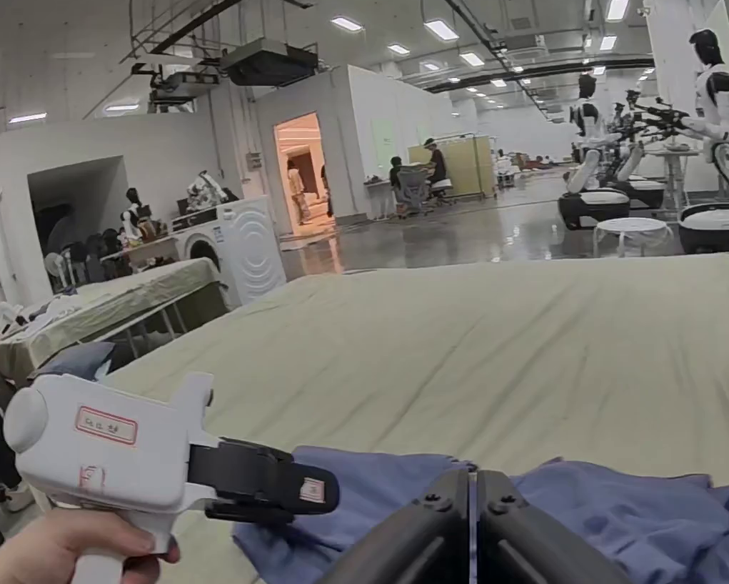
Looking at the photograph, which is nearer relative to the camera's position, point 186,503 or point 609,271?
point 186,503

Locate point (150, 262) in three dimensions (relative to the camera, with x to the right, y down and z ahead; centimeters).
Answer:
(-188.7, -25.6, 330.4)

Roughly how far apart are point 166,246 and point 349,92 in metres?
5.424

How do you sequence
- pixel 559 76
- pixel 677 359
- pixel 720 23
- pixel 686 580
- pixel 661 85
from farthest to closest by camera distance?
1. pixel 559 76
2. pixel 661 85
3. pixel 720 23
4. pixel 677 359
5. pixel 686 580

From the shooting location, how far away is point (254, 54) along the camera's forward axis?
20.026 ft

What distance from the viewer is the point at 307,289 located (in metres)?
1.351

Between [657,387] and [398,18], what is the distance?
31.262ft

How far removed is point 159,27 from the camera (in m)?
6.175

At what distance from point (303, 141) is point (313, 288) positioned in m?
7.488

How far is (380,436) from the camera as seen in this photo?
0.474 m

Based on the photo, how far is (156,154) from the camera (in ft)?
22.512

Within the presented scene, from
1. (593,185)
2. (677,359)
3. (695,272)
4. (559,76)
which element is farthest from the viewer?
(559,76)

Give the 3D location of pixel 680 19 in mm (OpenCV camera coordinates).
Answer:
(4174, -4063, 3681)

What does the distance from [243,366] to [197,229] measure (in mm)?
2376

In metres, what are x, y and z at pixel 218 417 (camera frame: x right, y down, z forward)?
(-0.241, 0.192, 0.614)

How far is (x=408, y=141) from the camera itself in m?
8.414

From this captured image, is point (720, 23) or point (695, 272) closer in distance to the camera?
point (695, 272)

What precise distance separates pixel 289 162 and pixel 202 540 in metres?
8.657

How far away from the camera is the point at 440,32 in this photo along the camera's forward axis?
692.5cm

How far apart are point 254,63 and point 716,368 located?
7.608 m

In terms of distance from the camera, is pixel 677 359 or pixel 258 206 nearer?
pixel 677 359

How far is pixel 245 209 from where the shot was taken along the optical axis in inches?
118.74

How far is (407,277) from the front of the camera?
1219 mm
